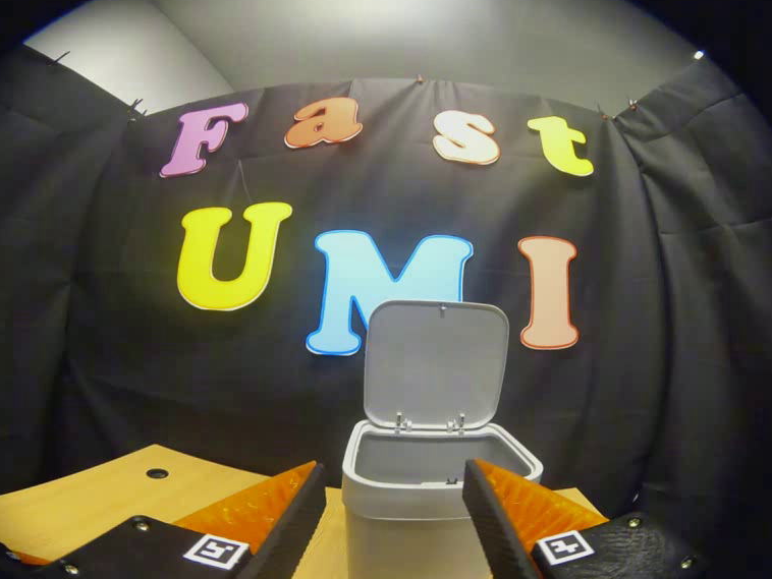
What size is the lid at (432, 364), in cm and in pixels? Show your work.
Real size ≈ 19.2 cm
Endpoints: (365, 362), (504, 368)
Size in pixels = √((504 - 365)² + (368 - 362)²) = 139 px
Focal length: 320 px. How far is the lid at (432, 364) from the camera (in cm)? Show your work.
Depth = focal length · real size / size in pixels = 320 · 19.2 / 139 = 44.2 cm
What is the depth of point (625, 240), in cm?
68.5
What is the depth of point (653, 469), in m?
0.608
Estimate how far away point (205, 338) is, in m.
0.644
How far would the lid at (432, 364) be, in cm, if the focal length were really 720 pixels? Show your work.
Depth = focal length · real size / size in pixels = 720 · 19.2 / 139 = 99.5 cm
